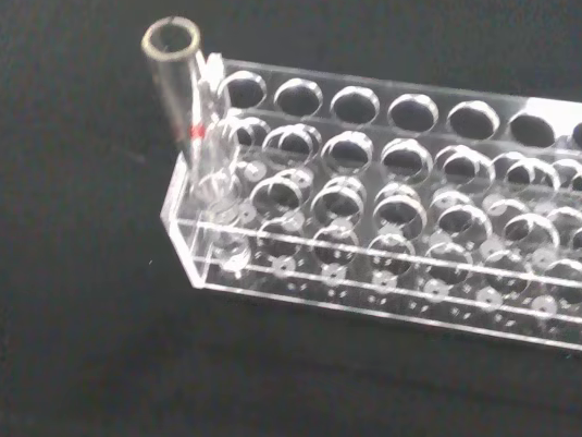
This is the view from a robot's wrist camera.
What distance is the spot at [165, 384] from the camera at?
A) 18.7 centimeters
B) 29.8 centimeters
Answer: B
Is the test tube @ [185, 98] nearer to the camera than the spot at [5, 49], or the other way round?
A) the spot at [5, 49]
B) the test tube @ [185, 98]
Answer: B
If you measured from the camera, would the spot at [89, 152] or the spot at [460, 312] be closer?
A) the spot at [460, 312]
B) the spot at [89, 152]
Answer: A
Which is the more faraway one, the spot at [175, 34] or the spot at [135, 185]?
A) the spot at [135, 185]
B) the spot at [175, 34]
Answer: A
distance camera the spot at [156, 361]
A) 30.3 centimeters
B) 18.8 centimeters
Answer: A
